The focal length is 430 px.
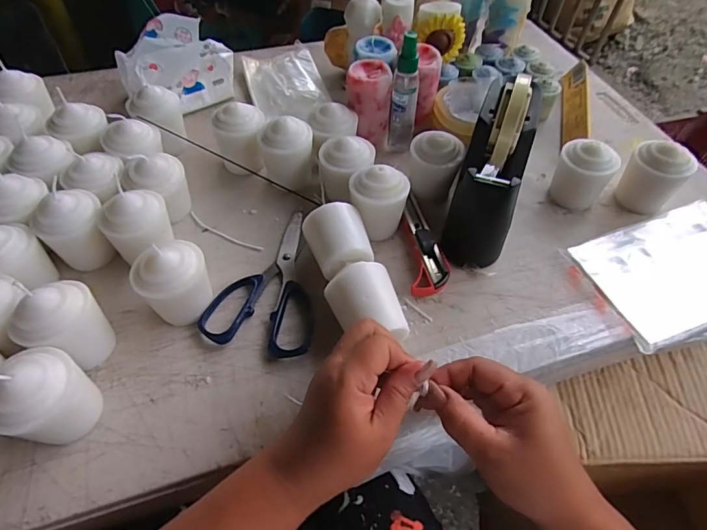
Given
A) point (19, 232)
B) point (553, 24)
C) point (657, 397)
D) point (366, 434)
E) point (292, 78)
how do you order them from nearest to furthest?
1. point (366, 434)
2. point (19, 232)
3. point (657, 397)
4. point (292, 78)
5. point (553, 24)

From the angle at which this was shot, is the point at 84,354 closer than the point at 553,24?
Yes

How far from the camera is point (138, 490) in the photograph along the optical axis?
30.6cm

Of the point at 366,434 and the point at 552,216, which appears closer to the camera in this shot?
the point at 366,434

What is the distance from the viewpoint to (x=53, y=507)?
297 millimetres

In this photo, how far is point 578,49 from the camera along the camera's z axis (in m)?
2.000

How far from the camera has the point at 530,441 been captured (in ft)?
0.828

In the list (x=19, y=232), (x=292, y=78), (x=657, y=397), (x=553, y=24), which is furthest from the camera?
(x=553, y=24)

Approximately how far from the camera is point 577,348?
0.375 m

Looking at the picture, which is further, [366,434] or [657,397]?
[657,397]

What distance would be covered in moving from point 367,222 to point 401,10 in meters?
0.306

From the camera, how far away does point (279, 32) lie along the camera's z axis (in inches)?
51.62

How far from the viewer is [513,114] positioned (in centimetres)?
37.3

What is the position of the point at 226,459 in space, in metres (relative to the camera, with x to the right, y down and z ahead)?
(-0.094, 0.144, 0.318)

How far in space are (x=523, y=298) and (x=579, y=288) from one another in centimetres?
5.8

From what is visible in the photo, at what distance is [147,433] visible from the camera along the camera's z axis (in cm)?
32.7

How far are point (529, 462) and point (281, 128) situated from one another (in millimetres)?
365

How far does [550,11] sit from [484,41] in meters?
1.840

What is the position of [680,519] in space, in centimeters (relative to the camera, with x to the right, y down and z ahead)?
(43.5, 33.9, 57.3)

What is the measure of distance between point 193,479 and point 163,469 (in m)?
0.023

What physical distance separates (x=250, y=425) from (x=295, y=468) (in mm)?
85

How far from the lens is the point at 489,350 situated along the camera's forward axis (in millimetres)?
371

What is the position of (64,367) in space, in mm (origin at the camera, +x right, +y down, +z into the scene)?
(-196, 70, 292)
